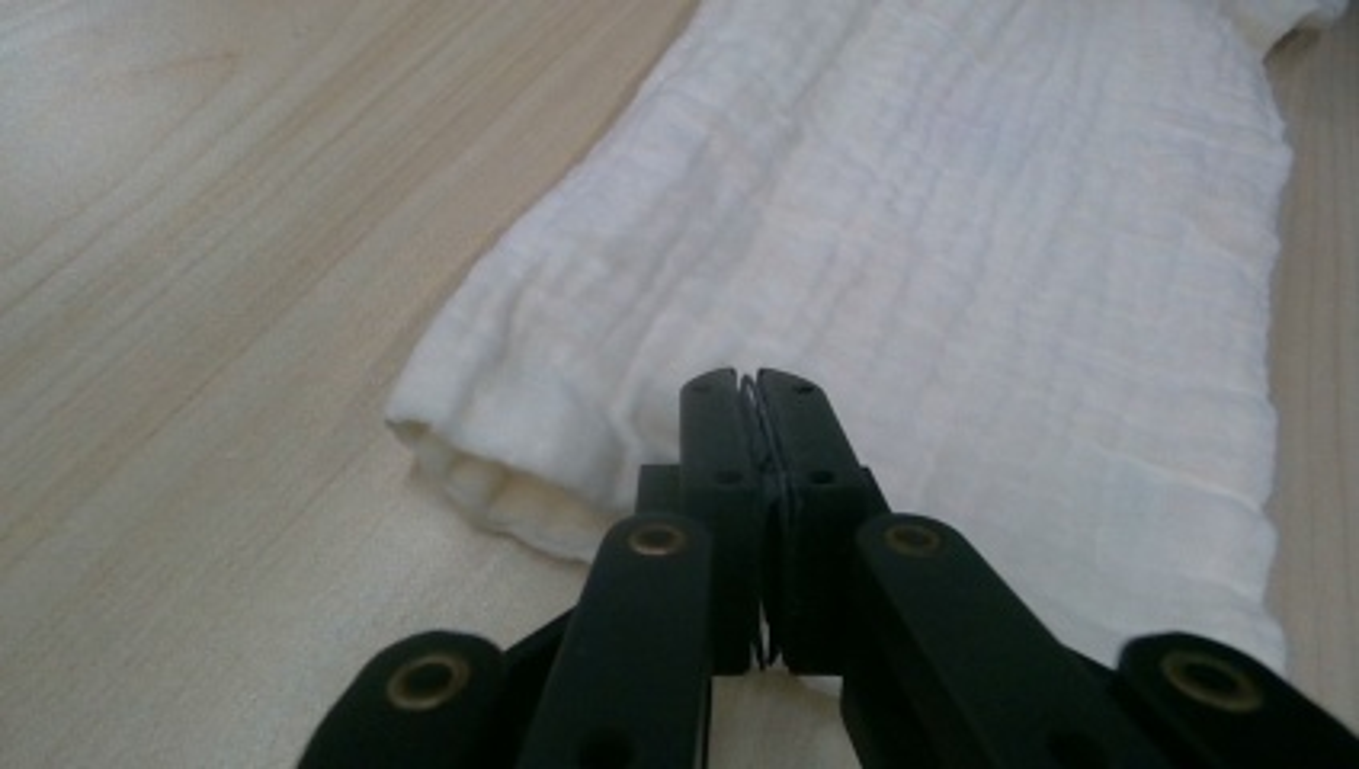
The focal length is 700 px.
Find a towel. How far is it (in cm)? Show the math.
Position in the image: (992, 241)
Endpoints: (479, 262), (1264, 335)
Span in the image = √((1264 - 479)² + (335 - 262)²) = 788 px
True span ≈ 16.5 cm
Distance = focal length × true span / span in the image = 700 × 16.5 / 788 = 14.7 cm
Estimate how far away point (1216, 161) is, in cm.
17.2
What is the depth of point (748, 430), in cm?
8.9
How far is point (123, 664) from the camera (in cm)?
9.1
